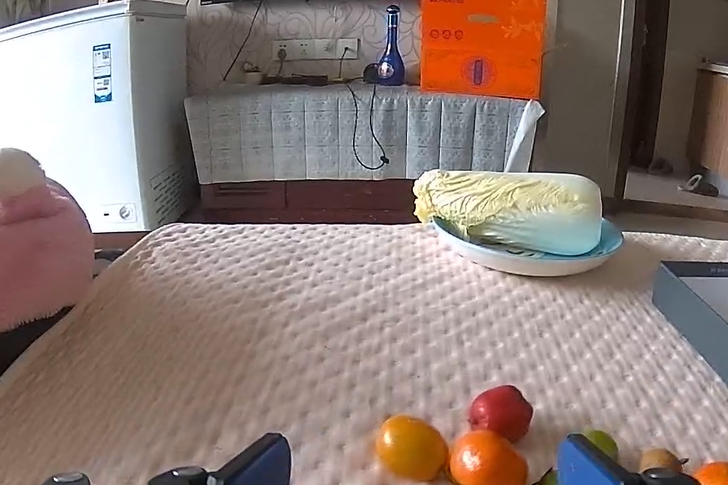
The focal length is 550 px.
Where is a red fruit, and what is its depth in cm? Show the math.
Position in the image: (501, 410)
Edge pixels: (472, 400), (530, 419)
Apparent size = √((530 − 472)² + (419 − 400)²) = 61 px
Physical size ≈ 3.4 cm
Distance from the camera = focal length × physical size / apparent size = 550 × 3.4 / 61 = 30.7 cm
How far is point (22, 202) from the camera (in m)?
0.334
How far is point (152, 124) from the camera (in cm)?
160.1
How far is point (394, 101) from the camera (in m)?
1.696
